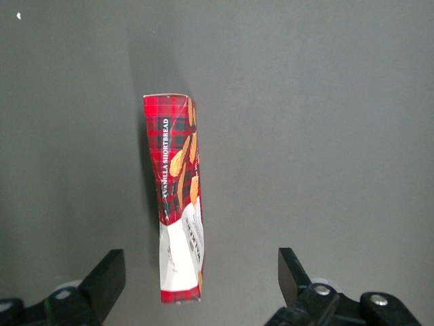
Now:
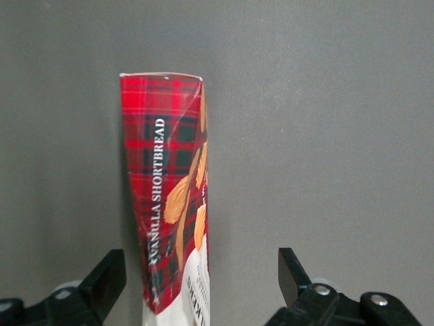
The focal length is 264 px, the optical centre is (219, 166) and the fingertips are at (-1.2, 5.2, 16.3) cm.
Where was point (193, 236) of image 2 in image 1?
[189, 194]
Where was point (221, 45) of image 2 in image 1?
[204, 68]
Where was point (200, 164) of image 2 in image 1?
[191, 146]
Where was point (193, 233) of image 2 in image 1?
[189, 193]
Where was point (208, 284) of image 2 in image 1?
[202, 230]
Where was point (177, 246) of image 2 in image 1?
[178, 193]
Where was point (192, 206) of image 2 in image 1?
[188, 174]
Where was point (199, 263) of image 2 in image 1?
[194, 213]
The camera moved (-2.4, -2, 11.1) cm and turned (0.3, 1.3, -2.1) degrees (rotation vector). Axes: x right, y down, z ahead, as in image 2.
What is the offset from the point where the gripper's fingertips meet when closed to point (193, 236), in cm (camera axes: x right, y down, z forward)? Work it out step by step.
In image 1: (189, 194)
Lens distortion: small
Without the rotation = (189, 194) rotated by (-0.3, -1.3, 2.1) degrees = (182, 194)
Shift in y = 194 - 236 = -42 px
Pixels from centre = 194 - 166 = 28 px
Depth = (focal length * move down - pixels from centre * move ahead) / shift = (264 * (-2) - 28 * 11.1) / (-42) = (-528 - 310.8) / (-42) = -838.8 / (-42) = 20.0 cm
Right of the camera = (x - centre x) * depth / focal length = (193 - 219) * 20.0 / 264 = -2.0 cm
Down from the camera = (y - centre y) * depth / focal length = (236 - 166) * 20.0 / 264 = 5.3 cm
Offset = (right, down, depth) - fingertips = (-2.0, 5.3, 20.0) - (-1.2, 5.2, 16.3) = (-0.8, 0.1, 3.7) cm
If I closed now, would that point be between the fingertips? no
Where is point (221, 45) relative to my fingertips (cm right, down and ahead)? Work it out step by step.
In image 1: (204, 68)
Lens distortion: small
Without the rotation = (204, 68) rotated by (-0.3, -1.3, 2.1) degrees = (202, 69)
Shift in y = 69 - 45 = 24 px
Pixels from centre = 69 - 166 = -97 px
Depth = (focal length * move down - pixels from centre * move ahead) / shift = (264 * (-2) - (-97) * 11.1) / 24 = (-528 - (-1076.7)) / 24 = 548.7 / 24 = 22.9 cm
Right of the camera = (x - centre x) * depth / focal length = (221 - 219) * 22.9 / 264 = 0.2 cm
Down from the camera = (y - centre y) * depth / focal length = (45 - 166) * 22.9 / 264 = -10.5 cm
Offset = (right, down, depth) - fingertips = (0.2, -10.5, 22.9) - (-1.2, 5.2, 16.3) = (1.4, -15.7, 6.6) cm
If I closed now, would that point be between the fingertips? no
